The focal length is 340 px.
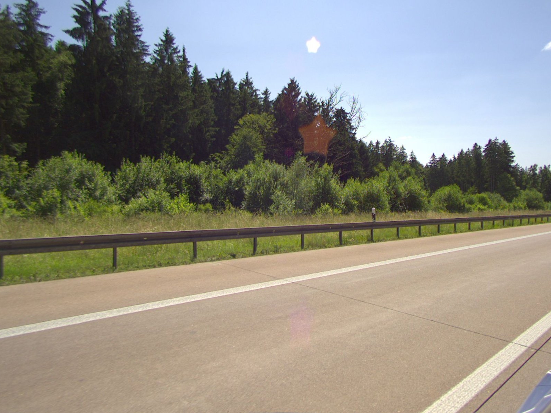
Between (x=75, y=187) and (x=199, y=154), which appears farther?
(x=199, y=154)

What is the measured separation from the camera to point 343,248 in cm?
1110

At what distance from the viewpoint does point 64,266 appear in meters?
7.90

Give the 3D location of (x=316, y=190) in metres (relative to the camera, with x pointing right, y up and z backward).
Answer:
(4.58, 1.68, -37.25)

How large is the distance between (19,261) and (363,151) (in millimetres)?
69186

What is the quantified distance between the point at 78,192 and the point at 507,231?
100 feet

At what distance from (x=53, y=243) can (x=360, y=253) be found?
7.62 meters

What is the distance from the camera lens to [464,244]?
12.4 metres

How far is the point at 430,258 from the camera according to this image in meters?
9.21

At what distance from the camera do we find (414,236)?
15320mm

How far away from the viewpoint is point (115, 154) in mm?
39848

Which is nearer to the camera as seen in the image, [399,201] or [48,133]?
[48,133]

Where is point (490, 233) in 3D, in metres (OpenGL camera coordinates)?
(10.90, -1.31, -17.03)

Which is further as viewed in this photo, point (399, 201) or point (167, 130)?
point (399, 201)

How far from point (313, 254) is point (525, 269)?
5.03 metres

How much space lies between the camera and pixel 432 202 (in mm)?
57565

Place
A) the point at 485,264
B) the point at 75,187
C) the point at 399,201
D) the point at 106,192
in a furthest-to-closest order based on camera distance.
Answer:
1. the point at 399,201
2. the point at 75,187
3. the point at 106,192
4. the point at 485,264

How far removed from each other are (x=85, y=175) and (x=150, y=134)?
13511mm

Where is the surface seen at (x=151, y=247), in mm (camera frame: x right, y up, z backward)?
(-3651, -1160, -10190)

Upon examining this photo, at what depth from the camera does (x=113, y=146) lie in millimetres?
38856

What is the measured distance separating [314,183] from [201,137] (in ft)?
77.0

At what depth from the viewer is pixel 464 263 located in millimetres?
8320

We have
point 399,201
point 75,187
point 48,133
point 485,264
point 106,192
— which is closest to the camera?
point 485,264
